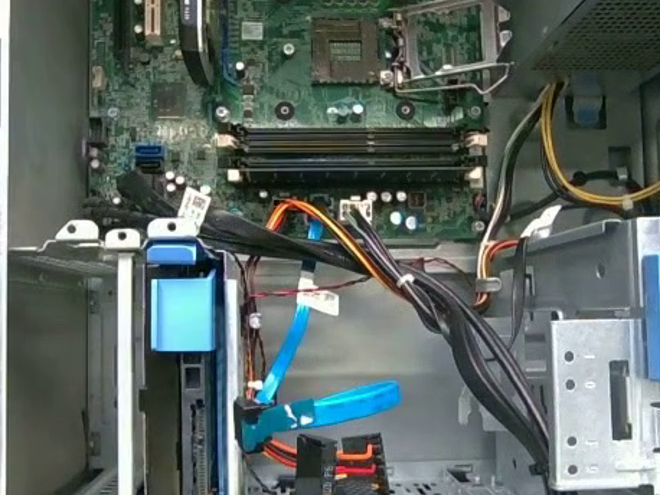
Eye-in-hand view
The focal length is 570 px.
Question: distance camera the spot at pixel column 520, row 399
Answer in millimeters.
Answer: 250 millimeters

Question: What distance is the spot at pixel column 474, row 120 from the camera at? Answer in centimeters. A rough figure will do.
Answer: 37 centimeters

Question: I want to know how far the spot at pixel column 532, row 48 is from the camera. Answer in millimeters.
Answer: 321 millimeters

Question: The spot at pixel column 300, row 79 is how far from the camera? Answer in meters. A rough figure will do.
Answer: 0.36 meters

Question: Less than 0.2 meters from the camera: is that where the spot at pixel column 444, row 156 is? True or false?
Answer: false

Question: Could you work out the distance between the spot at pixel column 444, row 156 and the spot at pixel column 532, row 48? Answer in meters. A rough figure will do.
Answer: 0.07 meters

